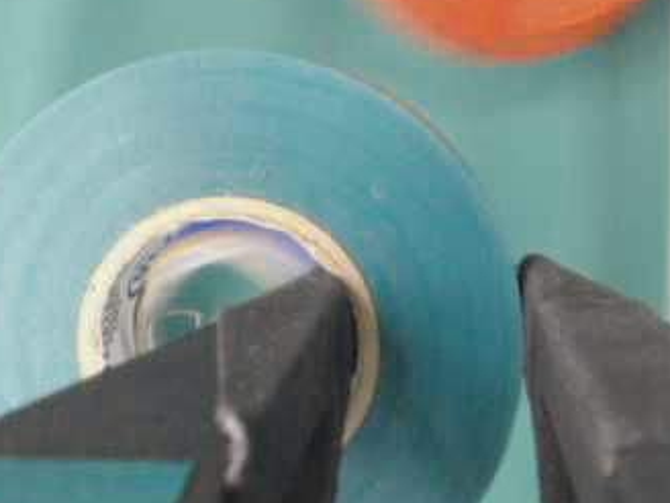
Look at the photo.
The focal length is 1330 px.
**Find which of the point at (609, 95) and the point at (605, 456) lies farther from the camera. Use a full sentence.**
Of the two, the point at (609, 95) and the point at (605, 456), the farther is the point at (609, 95).

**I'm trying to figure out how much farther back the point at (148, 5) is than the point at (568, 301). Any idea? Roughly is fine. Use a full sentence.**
The depth of the point at (148, 5) exceeds that of the point at (568, 301) by 16 cm.

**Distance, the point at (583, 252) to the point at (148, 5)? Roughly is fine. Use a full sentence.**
The real-world distance between the point at (583, 252) and the point at (148, 5) is approximately 11 cm.

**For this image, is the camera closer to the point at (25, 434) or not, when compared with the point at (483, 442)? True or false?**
True

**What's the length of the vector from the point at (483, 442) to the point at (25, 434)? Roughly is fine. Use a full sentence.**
The vector from the point at (483, 442) to the point at (25, 434) has a length of 7 cm.

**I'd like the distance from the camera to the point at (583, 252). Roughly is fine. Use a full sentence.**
In this image, the depth of the point at (583, 252) is roughly 27 cm.

